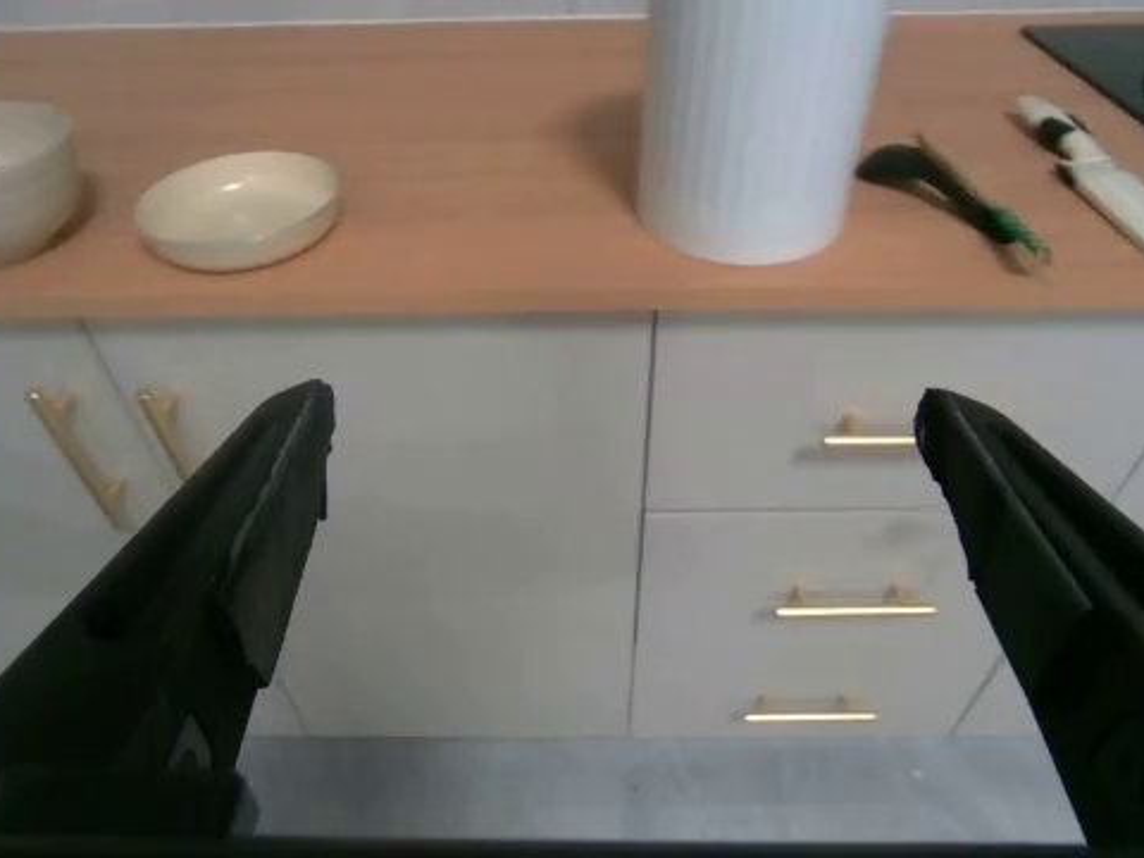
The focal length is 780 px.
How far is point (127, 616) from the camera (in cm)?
8.1
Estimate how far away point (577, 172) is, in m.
0.628
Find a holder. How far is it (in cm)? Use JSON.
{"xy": [761, 125], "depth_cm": 45.4}
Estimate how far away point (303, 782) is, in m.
1.023
